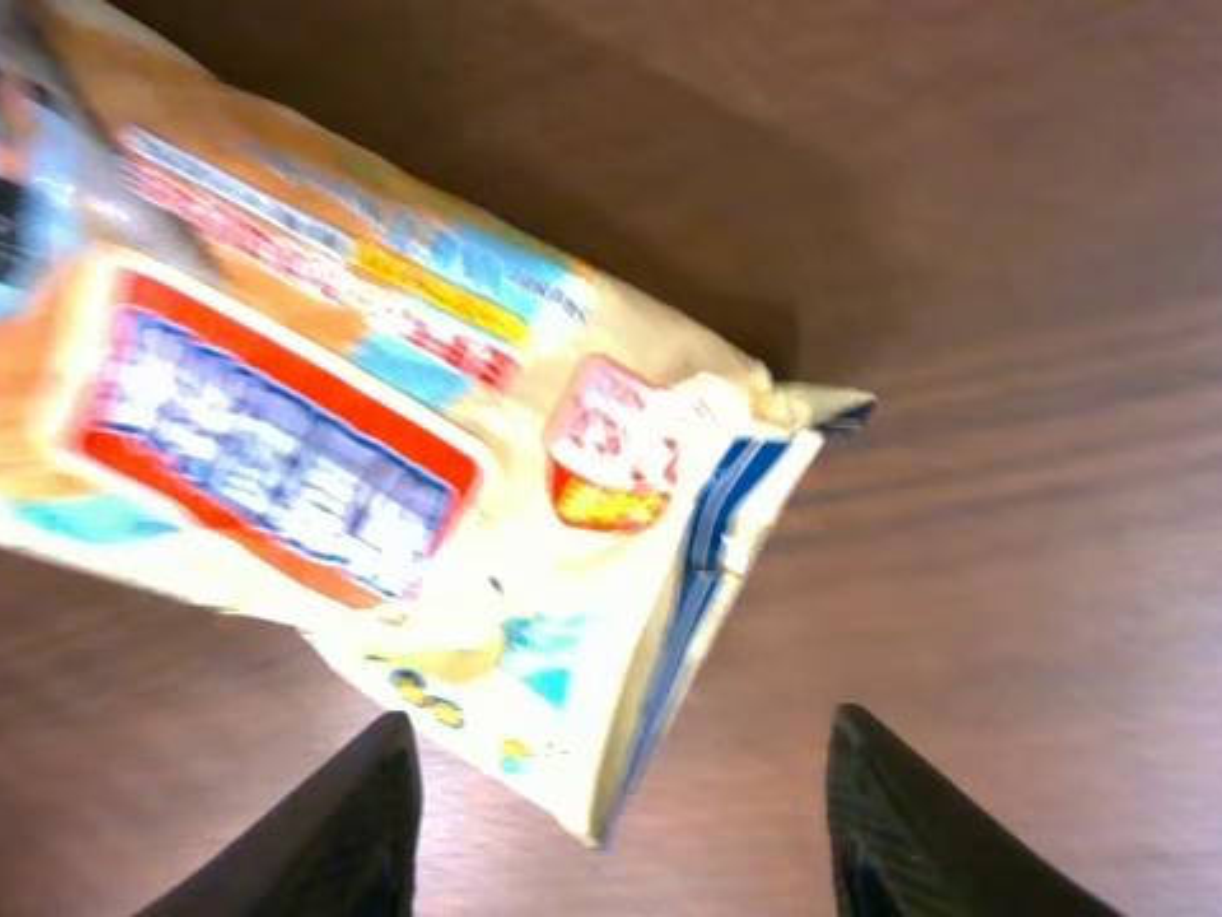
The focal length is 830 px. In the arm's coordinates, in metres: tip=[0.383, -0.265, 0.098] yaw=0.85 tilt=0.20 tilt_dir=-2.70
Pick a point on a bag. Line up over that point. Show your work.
Bag: at (311, 408)
Going straight down, the gripper lands at: (682, 539)
Error right in the picture ≈ -0.066 m
Error up in the picture ≈ 0.021 m
Picture right, in the arm's axes = (cos(yaw), sin(yaw)) = (cos(0.85), sin(0.85)) = (0.660, 0.751)
Picture up, in the arm's axes = (-sin(yaw), cos(yaw)) = (-0.751, 0.660)
Move = error right × picture right + error up × picture up = -0.066 × (0.660, 0.751) + 0.021 × (-0.751, 0.660) = (-0.059, -0.036) m
Target = tip + move = (0.383, -0.265) + (-0.059, -0.036) = (0.324, -0.301) m
Length of the move = √((-0.059)² + (-0.036)²) = 0.069 m
Lined up before moving (within 0.02 m)? 0.069 ≥ 0.02, so no
